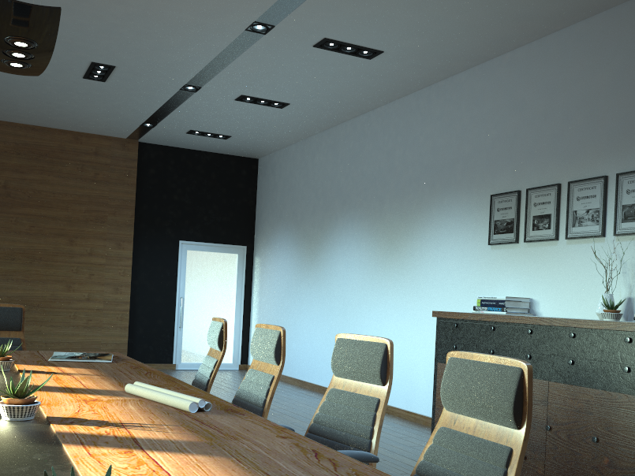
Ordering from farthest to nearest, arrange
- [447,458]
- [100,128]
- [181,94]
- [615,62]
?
1. [100,128]
2. [181,94]
3. [615,62]
4. [447,458]

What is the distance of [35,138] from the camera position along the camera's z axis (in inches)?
418

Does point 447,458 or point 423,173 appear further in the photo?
point 423,173

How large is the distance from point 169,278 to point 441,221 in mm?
5575

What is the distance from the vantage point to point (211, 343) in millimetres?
4543

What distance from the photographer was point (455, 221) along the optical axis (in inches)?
287

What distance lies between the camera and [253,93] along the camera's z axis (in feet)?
27.9

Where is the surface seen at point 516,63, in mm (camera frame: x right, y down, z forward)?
(1847, -1617, 6722)

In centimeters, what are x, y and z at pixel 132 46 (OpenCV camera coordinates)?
(-186, -191, 710)

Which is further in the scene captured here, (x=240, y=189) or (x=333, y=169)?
(x=240, y=189)

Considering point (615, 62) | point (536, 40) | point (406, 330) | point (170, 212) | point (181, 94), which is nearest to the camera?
point (615, 62)

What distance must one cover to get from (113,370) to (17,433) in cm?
187

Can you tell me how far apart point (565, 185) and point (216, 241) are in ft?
23.1

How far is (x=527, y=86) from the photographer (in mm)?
6557

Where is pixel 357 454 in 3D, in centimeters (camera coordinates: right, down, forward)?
(16, 84, 267)

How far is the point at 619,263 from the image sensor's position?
17.9ft

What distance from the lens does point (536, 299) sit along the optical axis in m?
6.18

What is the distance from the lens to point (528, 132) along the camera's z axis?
21.2 feet

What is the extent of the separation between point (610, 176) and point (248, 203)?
24.6 ft

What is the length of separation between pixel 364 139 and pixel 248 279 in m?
4.03

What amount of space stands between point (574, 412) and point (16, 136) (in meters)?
8.93

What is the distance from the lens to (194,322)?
38.4ft

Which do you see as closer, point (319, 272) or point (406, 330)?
point (406, 330)
